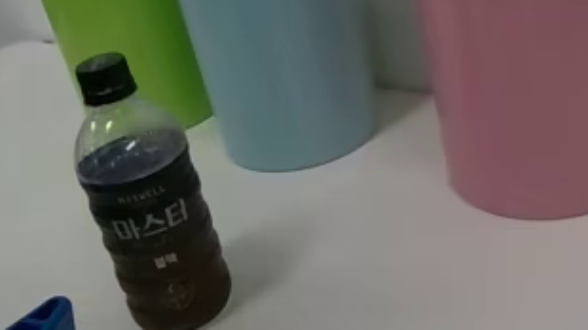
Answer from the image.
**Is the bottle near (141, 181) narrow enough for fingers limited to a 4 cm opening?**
No.

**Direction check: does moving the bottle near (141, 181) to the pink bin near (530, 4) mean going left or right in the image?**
right

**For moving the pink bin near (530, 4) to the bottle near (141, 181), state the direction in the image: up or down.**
down

